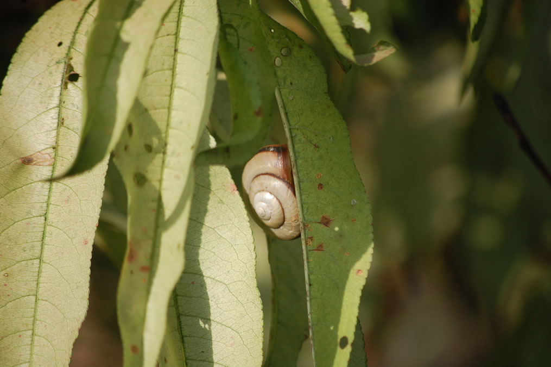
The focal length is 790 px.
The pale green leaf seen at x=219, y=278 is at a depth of 5.5in.
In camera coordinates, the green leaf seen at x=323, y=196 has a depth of 5.3in.
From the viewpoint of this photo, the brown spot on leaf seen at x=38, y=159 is 5.4in away.
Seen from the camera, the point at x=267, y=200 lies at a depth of 7.2in.
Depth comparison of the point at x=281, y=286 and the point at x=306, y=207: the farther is the point at x=281, y=286.
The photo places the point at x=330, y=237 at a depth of 5.2in.
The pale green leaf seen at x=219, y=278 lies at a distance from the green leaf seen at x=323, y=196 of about 1.0in.
